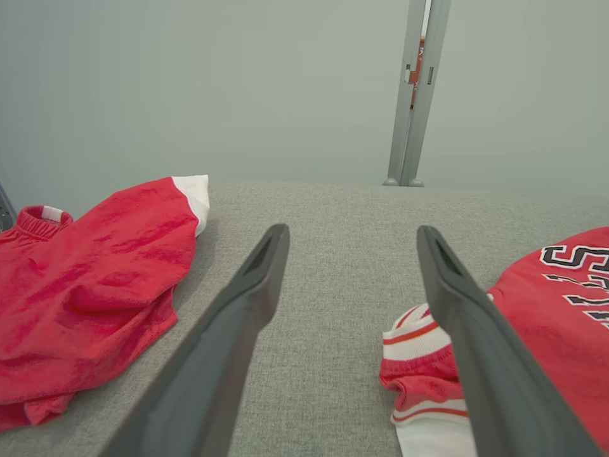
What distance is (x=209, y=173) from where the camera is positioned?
768 mm

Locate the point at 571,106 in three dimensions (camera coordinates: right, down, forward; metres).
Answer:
(0.600, -0.276, 0.608)

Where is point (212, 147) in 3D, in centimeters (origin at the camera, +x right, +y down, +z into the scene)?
(-21.1, -18.7, 73.4)

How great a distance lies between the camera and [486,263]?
27.2 cm

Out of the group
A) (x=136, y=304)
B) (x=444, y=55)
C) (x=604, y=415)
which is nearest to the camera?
(x=604, y=415)

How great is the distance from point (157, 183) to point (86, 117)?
22.50 inches

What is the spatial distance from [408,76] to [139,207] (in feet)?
1.89

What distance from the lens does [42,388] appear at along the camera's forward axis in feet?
0.56

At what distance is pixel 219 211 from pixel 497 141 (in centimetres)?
65.3

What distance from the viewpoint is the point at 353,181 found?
0.75 meters

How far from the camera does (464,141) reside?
676 millimetres

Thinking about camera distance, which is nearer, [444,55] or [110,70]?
[444,55]

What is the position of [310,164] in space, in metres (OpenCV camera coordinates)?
(0.015, -0.155, 0.738)

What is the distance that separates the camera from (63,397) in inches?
6.94

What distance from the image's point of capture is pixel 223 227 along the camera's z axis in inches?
13.35

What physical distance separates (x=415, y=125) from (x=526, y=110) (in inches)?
9.90

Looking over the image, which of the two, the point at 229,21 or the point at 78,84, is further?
the point at 78,84

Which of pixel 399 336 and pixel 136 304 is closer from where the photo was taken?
pixel 399 336

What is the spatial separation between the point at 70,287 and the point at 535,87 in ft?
2.71

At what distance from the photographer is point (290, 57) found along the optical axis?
0.62 m

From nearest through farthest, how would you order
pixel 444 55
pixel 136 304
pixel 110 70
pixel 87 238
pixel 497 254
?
pixel 136 304
pixel 87 238
pixel 497 254
pixel 444 55
pixel 110 70

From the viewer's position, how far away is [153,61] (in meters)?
0.64

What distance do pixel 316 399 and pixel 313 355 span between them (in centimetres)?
2.8
